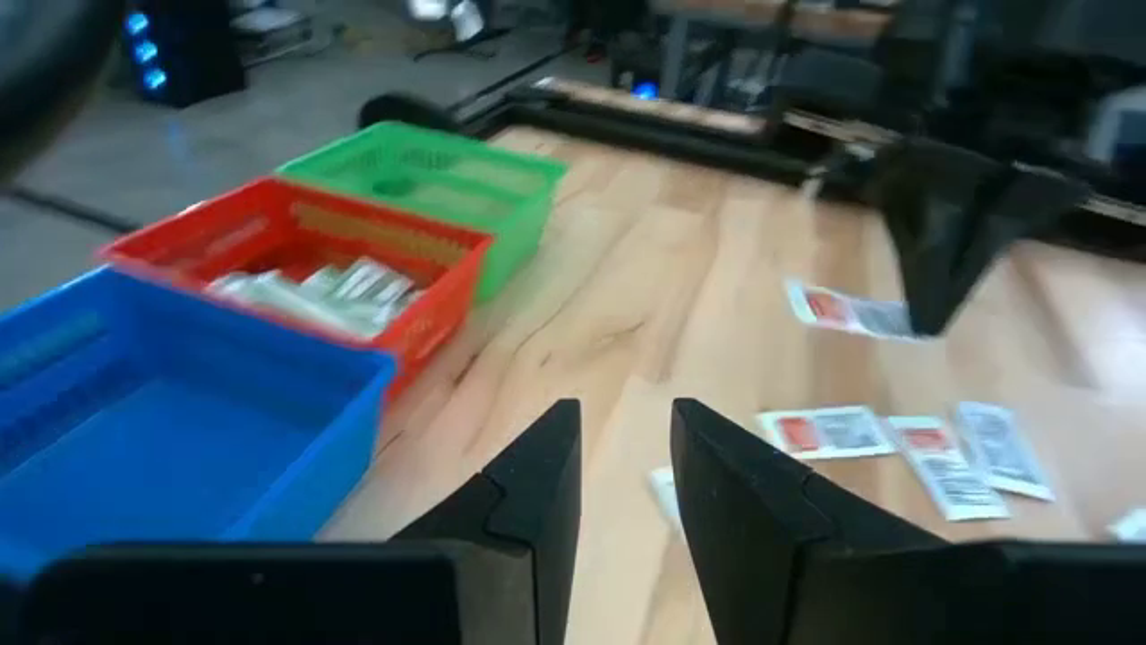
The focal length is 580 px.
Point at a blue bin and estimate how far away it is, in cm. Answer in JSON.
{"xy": [188, 414], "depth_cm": 26.0}
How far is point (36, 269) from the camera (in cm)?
177.7
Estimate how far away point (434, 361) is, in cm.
31.0
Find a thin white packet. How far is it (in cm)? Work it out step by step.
Location: (969, 500)
Opposite edges: (904, 417), (981, 518)
Apparent size = √((981 - 904)² + (518 - 417)²) = 127 px
Real size ≈ 5.9 cm
Distance from the camera = focal length · real size / apparent size = 580 · 5.9 / 127 = 26.9 cm
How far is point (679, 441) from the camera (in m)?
0.098
